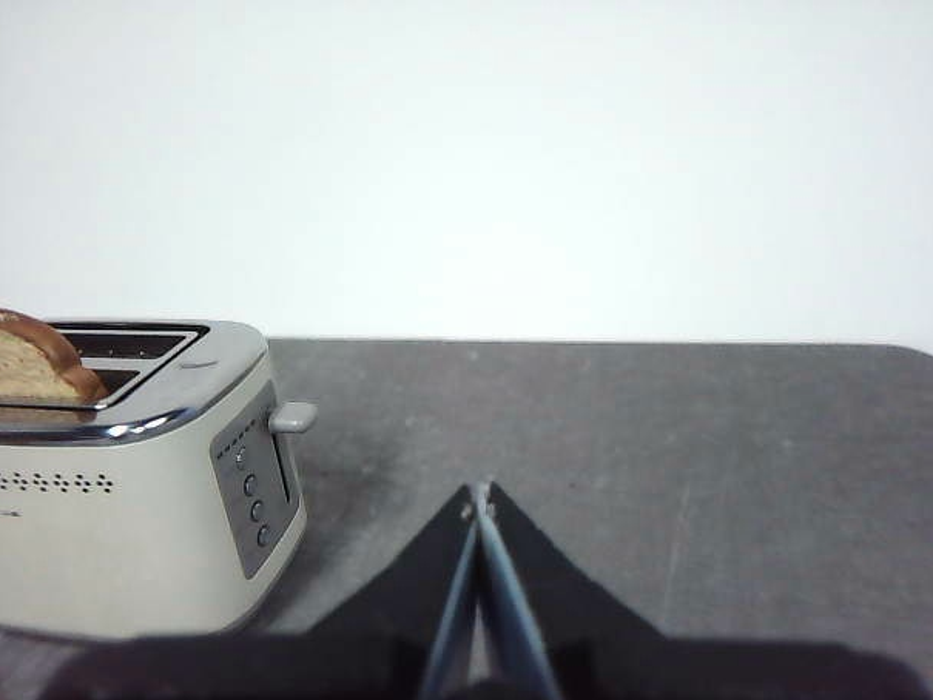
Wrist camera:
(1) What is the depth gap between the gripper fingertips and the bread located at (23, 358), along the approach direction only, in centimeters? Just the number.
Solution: 26.5
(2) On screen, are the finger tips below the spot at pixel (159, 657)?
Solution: no
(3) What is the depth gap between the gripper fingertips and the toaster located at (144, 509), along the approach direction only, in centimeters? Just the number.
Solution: 23.7
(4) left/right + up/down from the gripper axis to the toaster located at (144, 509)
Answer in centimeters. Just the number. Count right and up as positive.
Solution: [-19.1, -14.7]
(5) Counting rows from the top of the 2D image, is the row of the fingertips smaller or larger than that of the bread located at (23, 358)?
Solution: larger
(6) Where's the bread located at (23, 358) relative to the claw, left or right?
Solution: left
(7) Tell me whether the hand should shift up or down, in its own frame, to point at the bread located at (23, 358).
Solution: down
